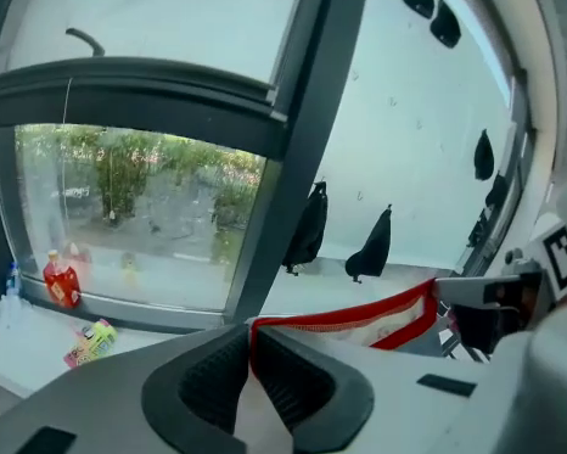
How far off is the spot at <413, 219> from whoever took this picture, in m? 0.724 meters
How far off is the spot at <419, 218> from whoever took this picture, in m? 0.737 meters
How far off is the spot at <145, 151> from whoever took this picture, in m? 0.322 meters
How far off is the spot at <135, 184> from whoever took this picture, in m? 0.346 meters
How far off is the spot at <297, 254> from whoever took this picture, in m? 0.523 meters
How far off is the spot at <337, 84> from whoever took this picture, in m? 0.307 meters
